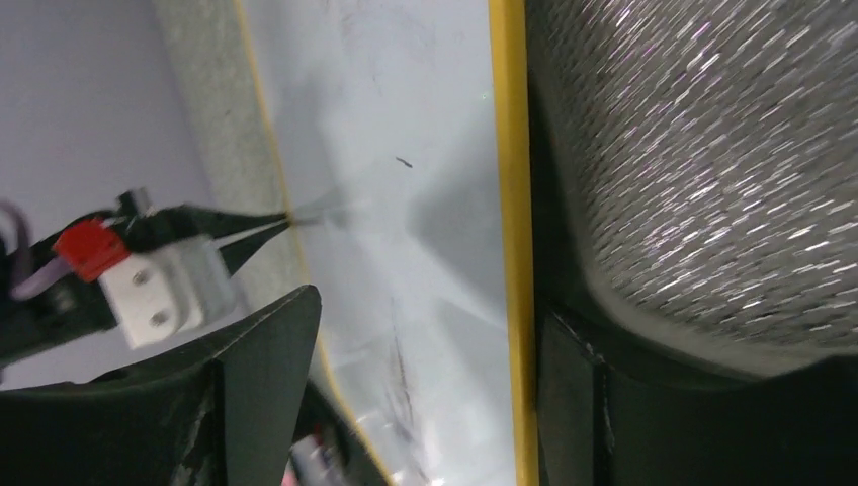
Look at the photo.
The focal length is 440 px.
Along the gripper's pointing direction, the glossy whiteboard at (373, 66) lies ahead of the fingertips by 85 millimeters.
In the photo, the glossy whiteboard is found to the left of the gripper.
